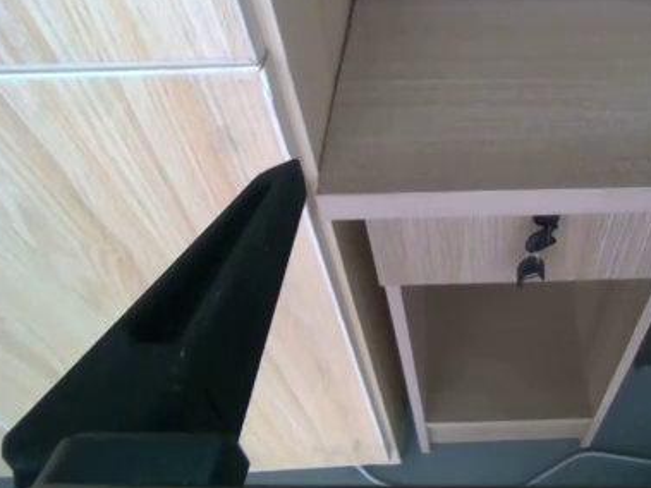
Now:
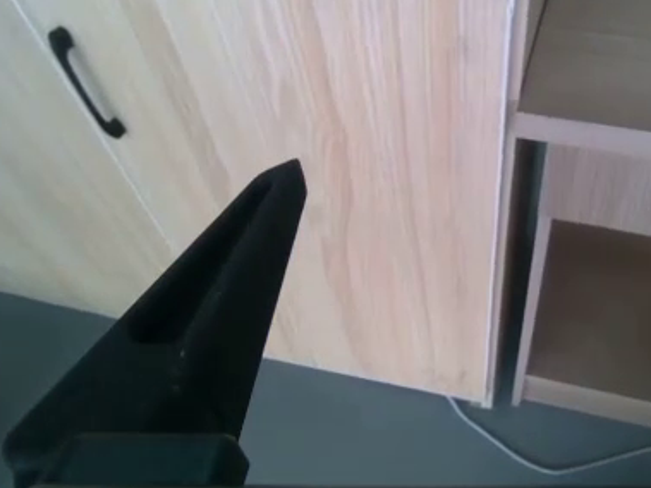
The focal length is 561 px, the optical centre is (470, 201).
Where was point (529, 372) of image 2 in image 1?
[429, 420]
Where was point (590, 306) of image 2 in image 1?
[479, 334]
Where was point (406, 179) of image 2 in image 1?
hidden
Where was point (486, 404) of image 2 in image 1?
[394, 461]
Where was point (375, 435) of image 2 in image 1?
out of view
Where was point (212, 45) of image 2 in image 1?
out of view
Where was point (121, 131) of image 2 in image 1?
out of view
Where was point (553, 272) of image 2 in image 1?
[437, 305]
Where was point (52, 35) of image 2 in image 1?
out of view
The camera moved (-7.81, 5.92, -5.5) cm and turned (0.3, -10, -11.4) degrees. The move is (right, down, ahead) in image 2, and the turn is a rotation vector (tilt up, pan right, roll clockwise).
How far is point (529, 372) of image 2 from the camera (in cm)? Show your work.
In image 1: (429, 420)
Lens distortion: small
Corrected for the turn = (429, 420) rotated by (-0.3, 10, 11.4) degrees = (484, 420)
Parallax in y = 420 − 372 = 48 px
Pixels from centre = 420 − 201 = 219 px
Depth = (focal length × move down − pixels from centre × move ahead) ÷ parallax = (561 × 5.92 − 219 × (-5.5)) ÷ 48 = (3321.12 − (-1204.5)) ÷ 48 = 4525.62 ÷ 48 = 94.3 cm
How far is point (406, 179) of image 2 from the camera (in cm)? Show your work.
In image 1: hidden, so can't triangulate
Estimated depth ≈ 58.9 cm
